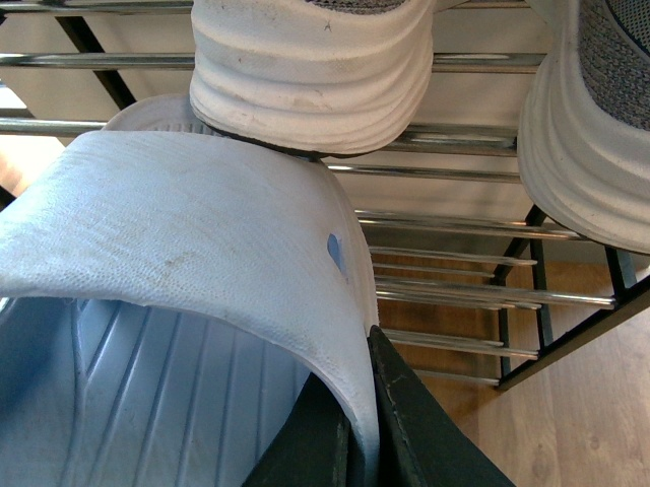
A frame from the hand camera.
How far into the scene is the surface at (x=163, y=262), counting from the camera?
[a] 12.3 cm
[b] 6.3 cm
b
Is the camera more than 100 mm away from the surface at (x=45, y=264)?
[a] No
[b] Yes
a
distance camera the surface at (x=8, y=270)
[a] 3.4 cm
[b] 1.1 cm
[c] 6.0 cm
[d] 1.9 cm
c
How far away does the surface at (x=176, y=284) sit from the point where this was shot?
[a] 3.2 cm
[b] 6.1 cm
b
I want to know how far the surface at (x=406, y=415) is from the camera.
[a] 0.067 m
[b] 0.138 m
a
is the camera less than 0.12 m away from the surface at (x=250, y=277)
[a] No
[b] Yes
b
